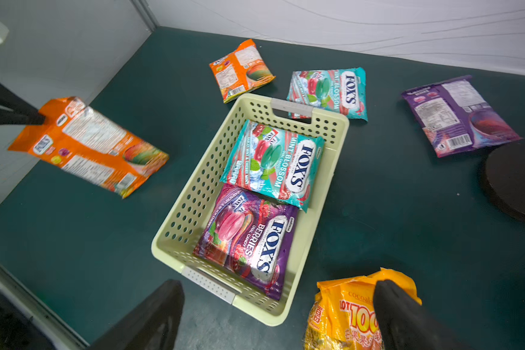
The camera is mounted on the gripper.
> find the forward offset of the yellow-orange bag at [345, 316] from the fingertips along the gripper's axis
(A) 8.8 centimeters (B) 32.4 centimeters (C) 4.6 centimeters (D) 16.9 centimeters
(A)
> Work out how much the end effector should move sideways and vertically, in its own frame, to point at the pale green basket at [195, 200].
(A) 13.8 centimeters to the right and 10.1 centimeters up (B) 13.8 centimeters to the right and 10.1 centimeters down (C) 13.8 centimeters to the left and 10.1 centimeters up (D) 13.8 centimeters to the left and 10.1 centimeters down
(D)
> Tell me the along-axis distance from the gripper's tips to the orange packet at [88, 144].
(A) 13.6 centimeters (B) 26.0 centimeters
(B)
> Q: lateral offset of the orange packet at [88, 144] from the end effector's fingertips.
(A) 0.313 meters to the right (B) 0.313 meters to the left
(B)
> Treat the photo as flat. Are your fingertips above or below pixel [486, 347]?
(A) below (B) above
(B)
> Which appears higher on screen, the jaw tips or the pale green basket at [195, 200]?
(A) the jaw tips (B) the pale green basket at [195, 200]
(B)
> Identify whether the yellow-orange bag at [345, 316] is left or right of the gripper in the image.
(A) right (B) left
(A)
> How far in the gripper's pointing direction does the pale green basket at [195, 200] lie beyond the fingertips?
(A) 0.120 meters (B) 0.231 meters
(B)
